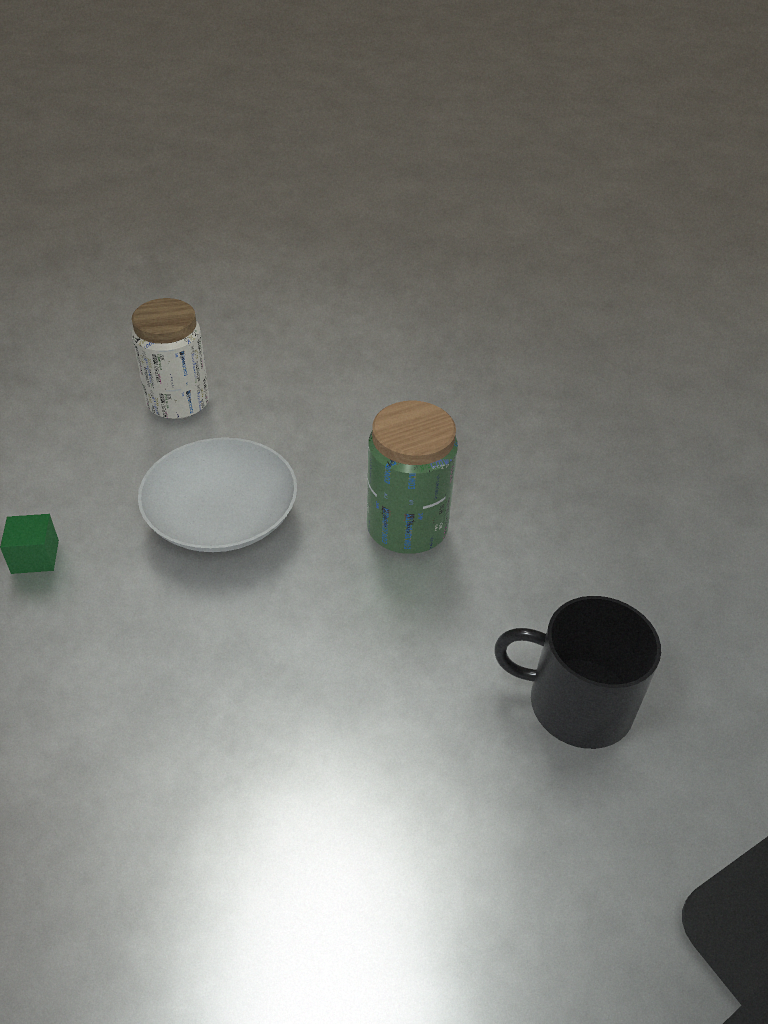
Distance of the bowl at [217, 494] from the lens?
The distance from the camera to the bowl at [217, 494] is 89.7 centimeters.
Is the jar at [410, 476] more than 50 centimeters from where the picture was taken? Answer yes or no.
Yes.
Along the viewing direction, how far away is point [511, 801]?
Seen from the camera, point [511, 801] lies at a depth of 68.4 centimeters.
Which sits in front relative to the camera, point [1, 359] or the mug at [595, 654]?
In the comparison between point [1, 359] and the mug at [595, 654], the closer to the camera is the mug at [595, 654].
